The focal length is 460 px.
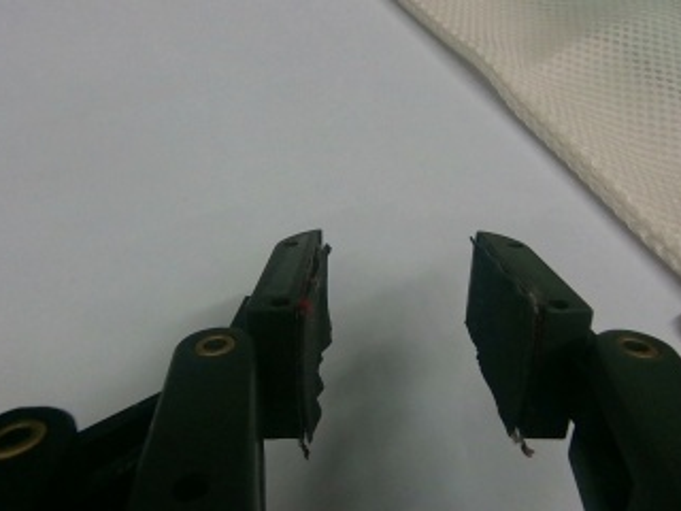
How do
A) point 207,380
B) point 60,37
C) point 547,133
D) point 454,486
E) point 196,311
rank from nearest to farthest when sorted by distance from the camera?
point 207,380, point 454,486, point 196,311, point 547,133, point 60,37

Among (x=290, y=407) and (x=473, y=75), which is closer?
(x=290, y=407)

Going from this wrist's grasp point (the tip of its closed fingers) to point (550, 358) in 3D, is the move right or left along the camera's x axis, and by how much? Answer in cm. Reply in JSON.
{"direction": "right", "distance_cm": 2.0}

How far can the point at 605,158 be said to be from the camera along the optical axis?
0.175 m

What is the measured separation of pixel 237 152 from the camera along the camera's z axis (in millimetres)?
172

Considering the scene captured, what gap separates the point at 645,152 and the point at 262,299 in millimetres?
175

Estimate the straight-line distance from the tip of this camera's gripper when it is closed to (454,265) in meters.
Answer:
0.042

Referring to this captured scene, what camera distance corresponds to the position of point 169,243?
5.82 inches

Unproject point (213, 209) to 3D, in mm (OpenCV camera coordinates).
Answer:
(-42, -15, 156)

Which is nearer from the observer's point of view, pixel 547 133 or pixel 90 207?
pixel 90 207

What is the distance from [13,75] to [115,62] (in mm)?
39

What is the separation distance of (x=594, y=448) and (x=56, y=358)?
12.8 centimetres

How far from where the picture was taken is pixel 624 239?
0.515 feet

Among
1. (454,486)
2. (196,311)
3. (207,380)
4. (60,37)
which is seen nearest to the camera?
(207,380)

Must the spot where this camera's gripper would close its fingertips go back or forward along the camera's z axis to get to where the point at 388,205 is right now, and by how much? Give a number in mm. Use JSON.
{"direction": "forward", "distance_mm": 48}

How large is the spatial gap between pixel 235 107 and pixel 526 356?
6.00 inches

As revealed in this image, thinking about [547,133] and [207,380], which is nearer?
[207,380]

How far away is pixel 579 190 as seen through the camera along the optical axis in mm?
169

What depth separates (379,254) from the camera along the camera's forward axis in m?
0.149

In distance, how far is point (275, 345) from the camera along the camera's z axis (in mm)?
74

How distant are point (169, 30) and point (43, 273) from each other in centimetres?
13.1

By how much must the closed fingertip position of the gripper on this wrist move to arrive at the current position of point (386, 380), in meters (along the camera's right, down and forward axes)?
(-0.001, 0.026, 0.013)

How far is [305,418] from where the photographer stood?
0.078 metres

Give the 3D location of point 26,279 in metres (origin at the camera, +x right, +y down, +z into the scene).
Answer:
(-0.093, 0.007, 0.139)

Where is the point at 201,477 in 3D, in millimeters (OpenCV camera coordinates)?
(-15, 24, 51)

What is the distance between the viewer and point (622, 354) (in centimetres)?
6.6

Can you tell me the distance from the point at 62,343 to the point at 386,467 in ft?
0.304
